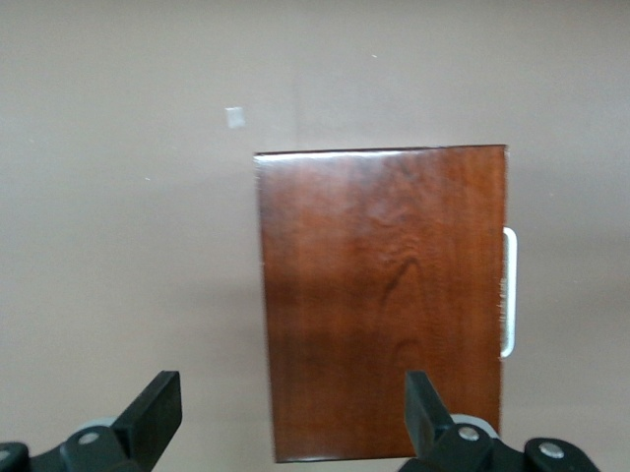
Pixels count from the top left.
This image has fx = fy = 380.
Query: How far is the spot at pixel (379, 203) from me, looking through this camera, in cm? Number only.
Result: 39.1
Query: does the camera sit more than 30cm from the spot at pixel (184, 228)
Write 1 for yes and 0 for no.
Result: 1
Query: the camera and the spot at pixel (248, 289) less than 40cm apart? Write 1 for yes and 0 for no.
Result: 0
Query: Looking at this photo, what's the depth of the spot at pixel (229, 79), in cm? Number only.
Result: 57.5
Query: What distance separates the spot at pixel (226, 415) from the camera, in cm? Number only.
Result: 63.9
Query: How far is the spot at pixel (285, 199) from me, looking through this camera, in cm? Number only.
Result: 39.0
